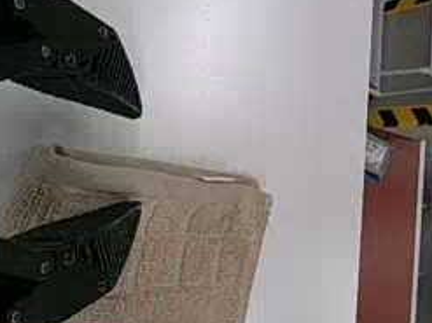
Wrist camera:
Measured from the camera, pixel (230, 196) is 271 mm away.
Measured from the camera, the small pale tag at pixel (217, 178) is 265 mm away.
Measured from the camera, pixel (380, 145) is 1841 mm away.
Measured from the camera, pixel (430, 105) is 1733 mm away.
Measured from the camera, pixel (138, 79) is 234 mm away.
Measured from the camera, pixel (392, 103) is 1882 mm away.
